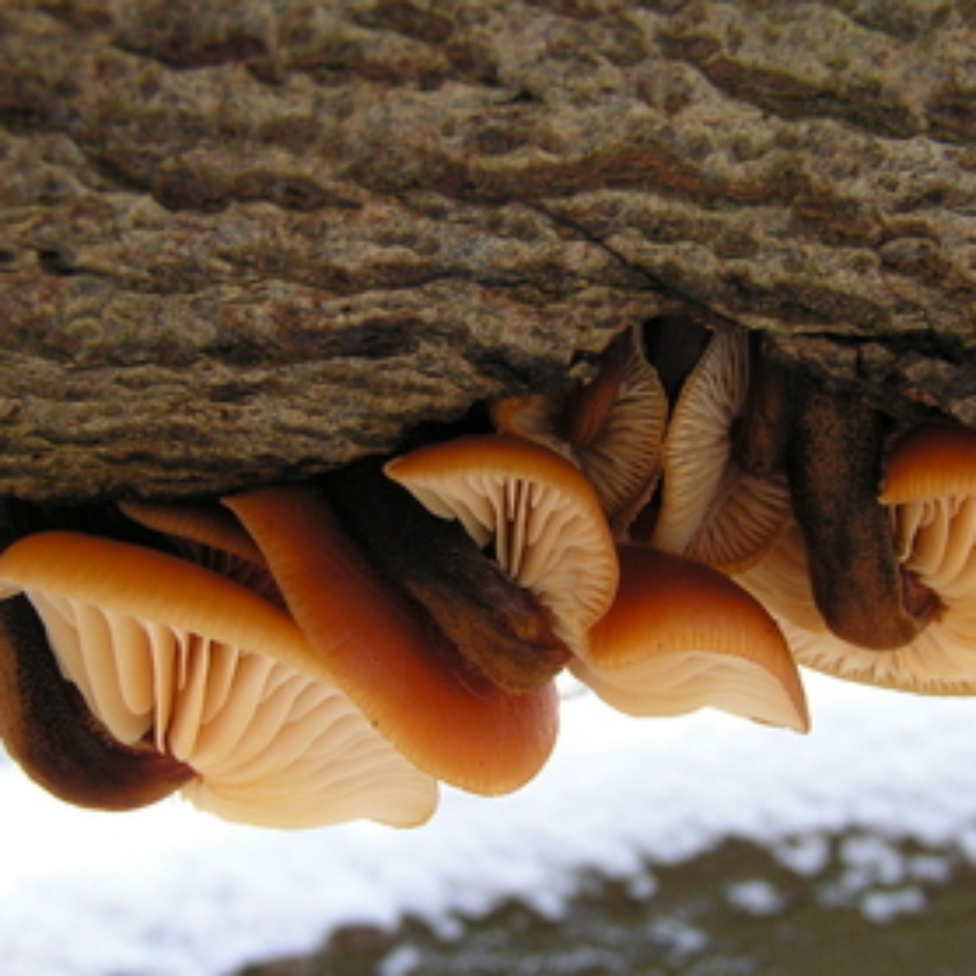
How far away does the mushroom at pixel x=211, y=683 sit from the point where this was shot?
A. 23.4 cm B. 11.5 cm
B
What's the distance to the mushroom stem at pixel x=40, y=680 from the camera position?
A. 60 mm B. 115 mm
B
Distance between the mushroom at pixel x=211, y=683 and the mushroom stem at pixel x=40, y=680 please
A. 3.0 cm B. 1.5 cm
B
